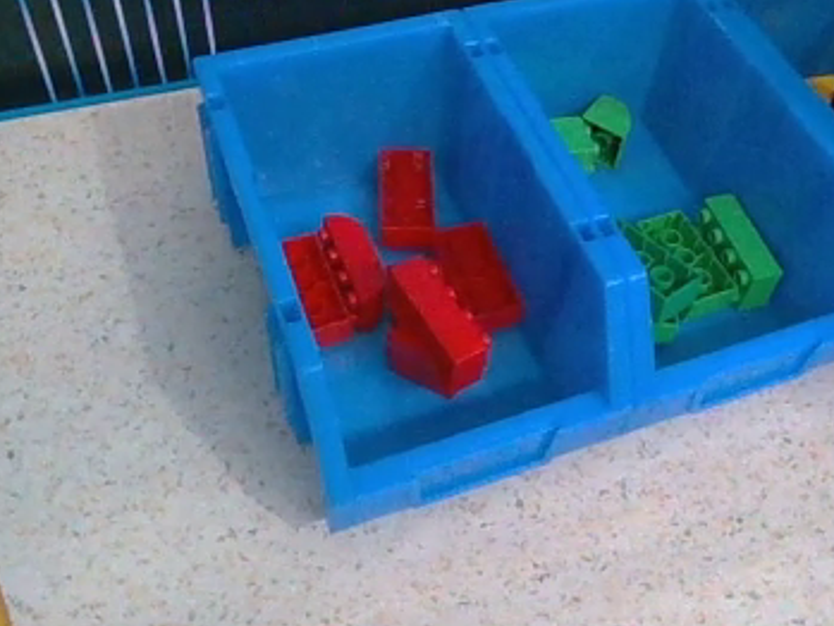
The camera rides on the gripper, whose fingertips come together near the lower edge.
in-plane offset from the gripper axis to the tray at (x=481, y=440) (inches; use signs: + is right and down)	[0.2, 7.4]
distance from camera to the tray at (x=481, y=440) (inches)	16.9
